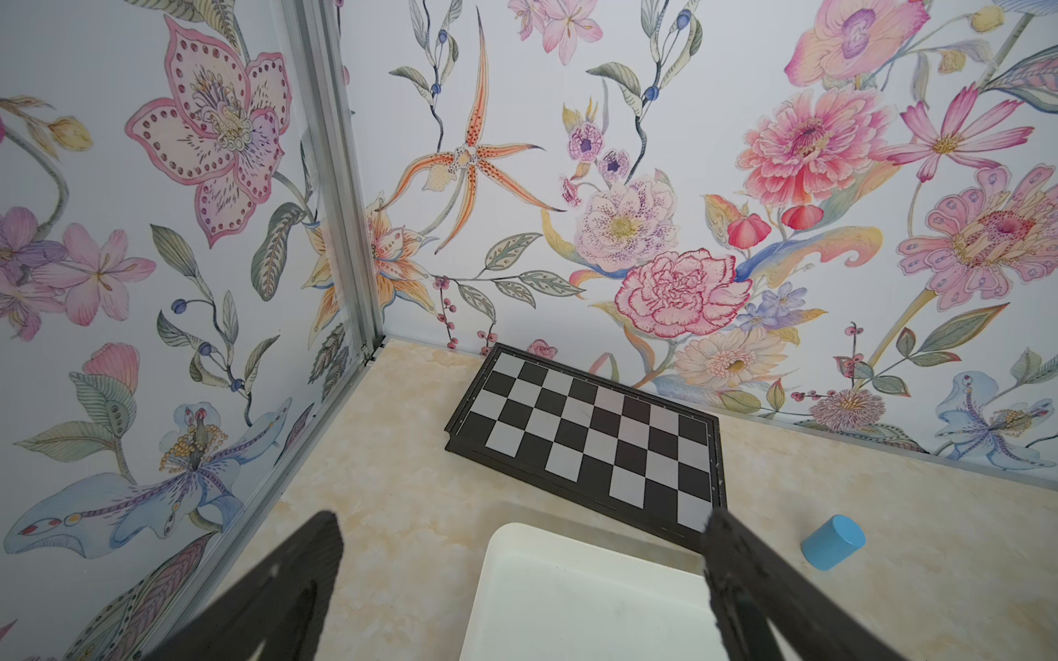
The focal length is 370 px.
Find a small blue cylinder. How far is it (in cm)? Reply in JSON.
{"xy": [832, 541], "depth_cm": 37.2}
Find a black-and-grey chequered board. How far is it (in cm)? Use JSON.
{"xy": [590, 441], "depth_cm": 43.5}
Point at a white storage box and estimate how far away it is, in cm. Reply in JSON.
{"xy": [582, 601], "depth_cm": 34.4}
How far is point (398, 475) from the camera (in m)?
0.418
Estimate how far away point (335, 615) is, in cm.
31.9
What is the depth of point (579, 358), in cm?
57.1
